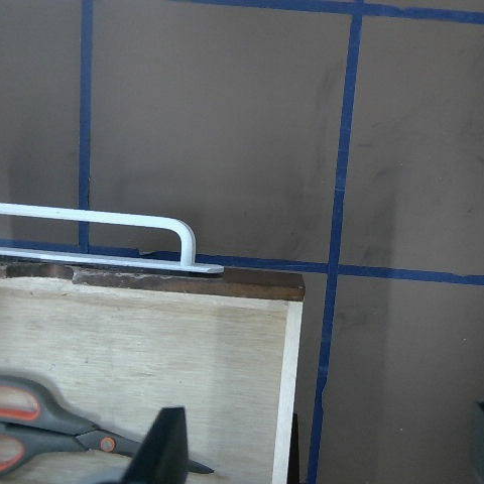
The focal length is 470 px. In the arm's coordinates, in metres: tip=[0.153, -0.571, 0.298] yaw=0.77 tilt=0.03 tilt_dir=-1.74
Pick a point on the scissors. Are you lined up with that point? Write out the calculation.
Scissors: at (28, 426)
Spot straight below the gripper: (311, 268)
Error right in the image ≈ -0.215 m
Error up in the image ≈ -0.095 m
Image right, in the arm's axes = (cos(yaw), sin(yaw)) = (cos(0.77), sin(0.77)) = (0.718, 0.696)
Image up, in the arm's axes = (-sin(yaw), cos(yaw)) = (-0.696, 0.718)
Move = error right × image right + error up × image up = -0.215 × (0.718, 0.696) + (-0.095) × (-0.696, 0.718) = (-0.088, -0.218) m
Goal = tip + move = (0.153, -0.571) + (-0.088, -0.218) = (0.065, -0.789) m
Length of the move = √((-0.088)² + (-0.218)²) = 0.235 m
Lined up (within 0.02 m)? 0.235 ≥ 0.02, so no
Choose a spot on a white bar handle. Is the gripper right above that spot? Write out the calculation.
White bar handle: at (187, 264)
Spot straight below the gripper: (311, 268)
Error right in the image ≈ -0.084 m
Error up in the image ≈ 0.028 m
Image right, in the arm's axes = (cos(yaw), sin(yaw)) = (cos(0.77), sin(0.77)) = (0.718, 0.696)
Image up, in the arm's axes = (-sin(yaw), cos(yaw)) = (-0.696, 0.718)
Move = error right × image right + error up × image up = -0.084 × (0.718, 0.696) + 0.028 × (-0.696, 0.718) = (-0.080, -0.038) m
Goal = tip + move = (0.153, -0.571) + (-0.080, -0.038) = (0.073, -0.609) m
Length of the move = √((-0.080)² + (-0.038)²) = 0.089 m
Lined up (within 0.02 m)? 0.089 ≥ 0.02, so no
